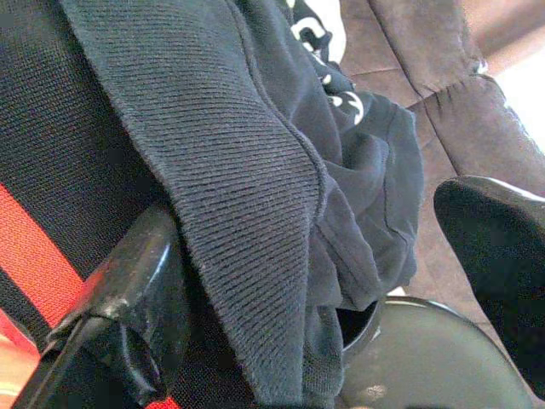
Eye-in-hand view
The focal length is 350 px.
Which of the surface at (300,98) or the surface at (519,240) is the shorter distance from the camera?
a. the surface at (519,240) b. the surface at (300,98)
a
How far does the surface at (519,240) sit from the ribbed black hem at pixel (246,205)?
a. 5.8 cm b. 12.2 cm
a
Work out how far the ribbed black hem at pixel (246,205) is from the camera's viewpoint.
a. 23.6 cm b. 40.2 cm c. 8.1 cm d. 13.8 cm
c
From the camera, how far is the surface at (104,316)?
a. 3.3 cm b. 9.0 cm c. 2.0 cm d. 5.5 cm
d
